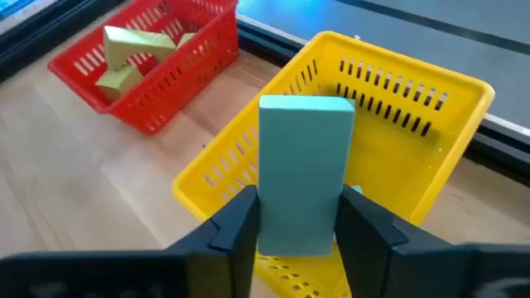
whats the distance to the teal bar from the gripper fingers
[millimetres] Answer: About 27 millimetres.
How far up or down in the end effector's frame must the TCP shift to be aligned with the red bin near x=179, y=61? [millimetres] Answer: Up by 46 millimetres.
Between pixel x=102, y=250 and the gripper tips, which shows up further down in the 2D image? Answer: Pixel x=102, y=250.
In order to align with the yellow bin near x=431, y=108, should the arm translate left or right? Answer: Right.
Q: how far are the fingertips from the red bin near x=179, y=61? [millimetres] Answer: About 172 millimetres.
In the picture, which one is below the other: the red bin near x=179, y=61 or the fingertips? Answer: The fingertips.
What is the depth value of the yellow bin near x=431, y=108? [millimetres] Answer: About 171 millimetres.
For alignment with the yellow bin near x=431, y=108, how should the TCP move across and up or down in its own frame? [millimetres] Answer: Right by 92 millimetres and up by 21 millimetres.
